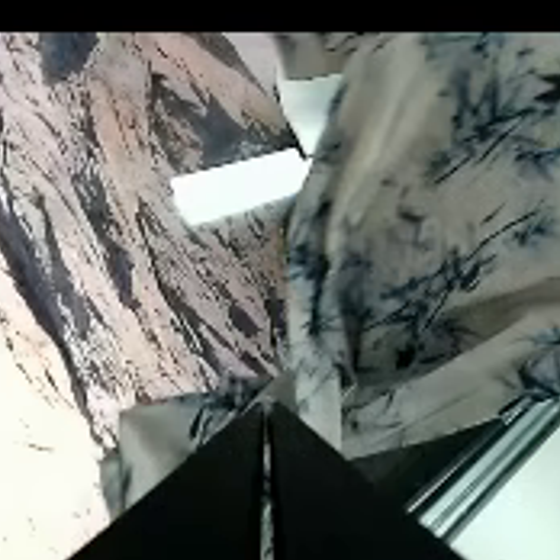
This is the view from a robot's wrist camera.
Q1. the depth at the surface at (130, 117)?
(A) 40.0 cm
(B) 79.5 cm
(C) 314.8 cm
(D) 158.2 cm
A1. (B) 79.5 cm

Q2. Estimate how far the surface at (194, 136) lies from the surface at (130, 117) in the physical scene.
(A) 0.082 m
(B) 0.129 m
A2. (A) 0.082 m

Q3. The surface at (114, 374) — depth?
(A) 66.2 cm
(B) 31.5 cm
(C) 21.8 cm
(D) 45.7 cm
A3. (A) 66.2 cm

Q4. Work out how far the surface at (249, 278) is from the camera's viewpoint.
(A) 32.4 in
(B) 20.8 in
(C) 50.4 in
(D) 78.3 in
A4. (A) 32.4 in

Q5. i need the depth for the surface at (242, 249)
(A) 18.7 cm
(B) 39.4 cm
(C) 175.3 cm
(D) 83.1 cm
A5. (D) 83.1 cm

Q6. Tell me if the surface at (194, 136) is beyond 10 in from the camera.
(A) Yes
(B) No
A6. (A) Yes

